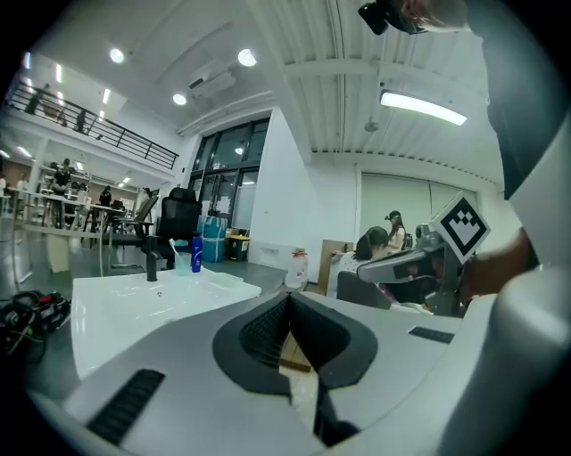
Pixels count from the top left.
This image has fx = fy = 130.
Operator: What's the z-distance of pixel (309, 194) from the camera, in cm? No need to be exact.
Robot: 281 cm
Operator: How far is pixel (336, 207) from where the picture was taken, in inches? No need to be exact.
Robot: 103 in
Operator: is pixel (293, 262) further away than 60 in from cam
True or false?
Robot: true
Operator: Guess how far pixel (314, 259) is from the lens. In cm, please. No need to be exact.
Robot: 266 cm
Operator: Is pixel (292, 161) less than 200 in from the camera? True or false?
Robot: true
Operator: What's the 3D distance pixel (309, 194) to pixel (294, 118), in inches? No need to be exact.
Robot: 60 in
